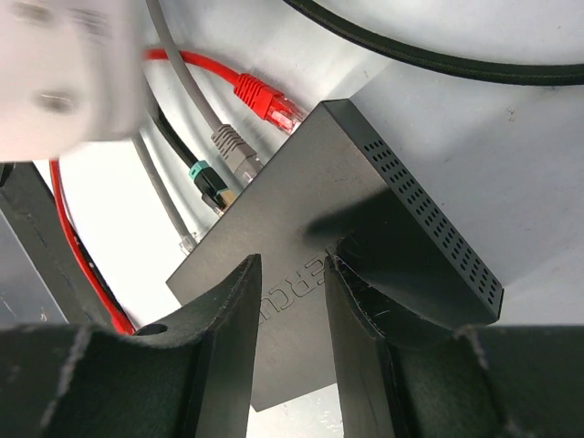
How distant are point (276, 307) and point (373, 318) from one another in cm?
10.6

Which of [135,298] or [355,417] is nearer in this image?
[355,417]

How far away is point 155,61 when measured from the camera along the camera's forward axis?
0.21 meters

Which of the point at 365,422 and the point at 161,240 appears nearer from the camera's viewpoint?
the point at 365,422

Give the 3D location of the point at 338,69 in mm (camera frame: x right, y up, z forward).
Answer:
(18, 64, 151)

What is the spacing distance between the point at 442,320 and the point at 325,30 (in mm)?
126

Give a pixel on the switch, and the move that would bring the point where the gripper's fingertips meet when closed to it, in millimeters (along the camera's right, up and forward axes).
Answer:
(301,182), offset (3, 33, 0)

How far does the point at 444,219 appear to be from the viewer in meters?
0.14

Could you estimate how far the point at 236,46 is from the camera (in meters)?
0.17

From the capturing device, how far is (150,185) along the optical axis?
249 mm

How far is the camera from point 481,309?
123 mm

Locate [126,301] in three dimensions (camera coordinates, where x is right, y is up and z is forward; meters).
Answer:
(-0.155, -0.073, 0.324)

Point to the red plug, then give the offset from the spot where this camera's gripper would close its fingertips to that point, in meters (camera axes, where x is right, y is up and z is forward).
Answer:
(265,94), offset (-0.013, 0.075, 0.014)

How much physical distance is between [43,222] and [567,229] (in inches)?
16.89

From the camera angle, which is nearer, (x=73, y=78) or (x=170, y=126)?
(x=73, y=78)

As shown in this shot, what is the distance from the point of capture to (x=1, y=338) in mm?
33

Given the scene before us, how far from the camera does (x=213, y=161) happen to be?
207 mm

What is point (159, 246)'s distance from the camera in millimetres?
267

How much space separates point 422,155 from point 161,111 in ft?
0.46
